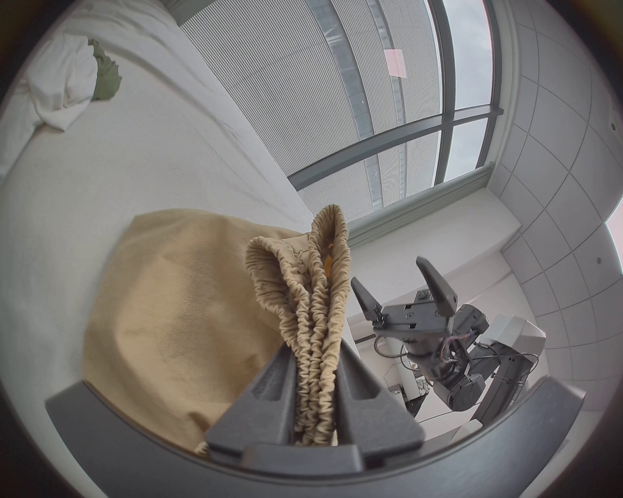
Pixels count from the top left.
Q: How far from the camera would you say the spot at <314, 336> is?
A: Approximately 2.5 in
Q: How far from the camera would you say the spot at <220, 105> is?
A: Approximately 17.4 in
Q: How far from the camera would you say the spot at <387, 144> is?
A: Approximately 44.3 in
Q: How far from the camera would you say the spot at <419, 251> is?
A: Approximately 68.6 in
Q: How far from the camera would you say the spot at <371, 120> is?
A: Approximately 42.2 in
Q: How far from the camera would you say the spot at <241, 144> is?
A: Approximately 20.1 in
